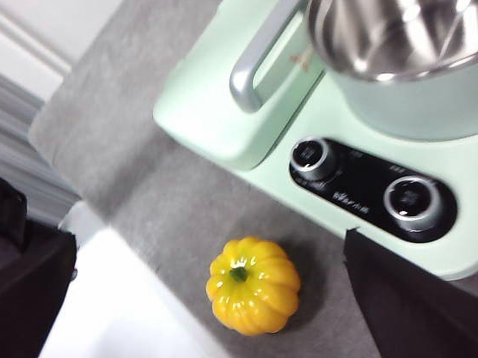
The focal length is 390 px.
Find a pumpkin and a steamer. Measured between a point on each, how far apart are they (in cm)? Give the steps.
Pumpkin: pixel (254, 286), depth ≈ 31.8 cm
Steamer: pixel (418, 105), depth ≈ 25.0 cm
Difference across the image ≈ 17.1 cm
Depth difference = 31.8 − 25.0 = 6.8 cm
Straight-line distance = √(difference across the image² + depth difference²) = √(17.1² + 6.8²) = 18.4 cm
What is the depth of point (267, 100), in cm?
35.7
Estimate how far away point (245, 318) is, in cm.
31.3
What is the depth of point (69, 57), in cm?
148.0
